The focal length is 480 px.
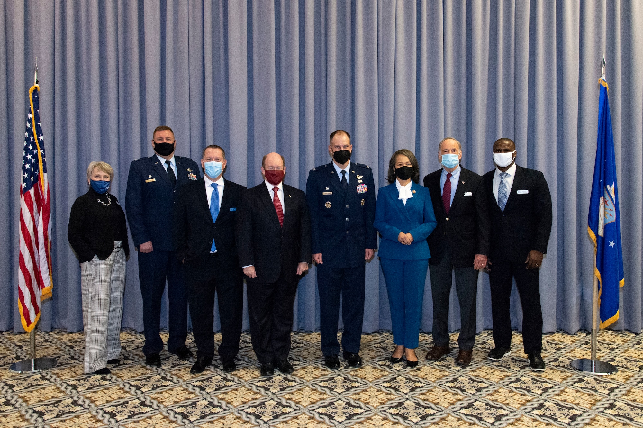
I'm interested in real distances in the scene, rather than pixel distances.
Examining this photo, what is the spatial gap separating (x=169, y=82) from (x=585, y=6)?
4085 millimetres

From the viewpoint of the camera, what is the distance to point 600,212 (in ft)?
12.3

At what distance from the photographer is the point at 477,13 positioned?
180 inches

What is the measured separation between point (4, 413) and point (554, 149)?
4.87 metres

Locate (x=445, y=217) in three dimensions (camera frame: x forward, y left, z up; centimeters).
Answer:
(366, -95, -2)

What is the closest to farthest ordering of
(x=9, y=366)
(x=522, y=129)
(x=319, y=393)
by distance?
(x=319, y=393) < (x=9, y=366) < (x=522, y=129)

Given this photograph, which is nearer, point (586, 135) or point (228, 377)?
point (228, 377)

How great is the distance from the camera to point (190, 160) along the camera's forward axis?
4.02m

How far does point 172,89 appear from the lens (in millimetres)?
4688

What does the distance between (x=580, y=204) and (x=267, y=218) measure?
10.6ft

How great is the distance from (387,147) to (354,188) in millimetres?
1186

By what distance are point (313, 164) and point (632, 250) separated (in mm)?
3216

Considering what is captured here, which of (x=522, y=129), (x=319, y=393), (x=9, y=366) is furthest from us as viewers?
(x=522, y=129)

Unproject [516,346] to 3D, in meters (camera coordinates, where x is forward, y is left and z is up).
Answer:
(4.10, -1.67, -1.14)

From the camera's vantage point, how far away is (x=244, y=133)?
4680 millimetres

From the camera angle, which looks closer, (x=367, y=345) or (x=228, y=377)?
(x=228, y=377)

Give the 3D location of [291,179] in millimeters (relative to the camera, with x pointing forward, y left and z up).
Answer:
(4719, 294, 340)

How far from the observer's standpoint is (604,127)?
148 inches

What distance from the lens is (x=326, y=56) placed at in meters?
4.74

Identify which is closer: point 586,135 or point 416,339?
point 416,339

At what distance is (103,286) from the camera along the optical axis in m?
3.54

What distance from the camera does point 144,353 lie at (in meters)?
3.73

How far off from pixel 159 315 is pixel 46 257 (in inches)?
40.0
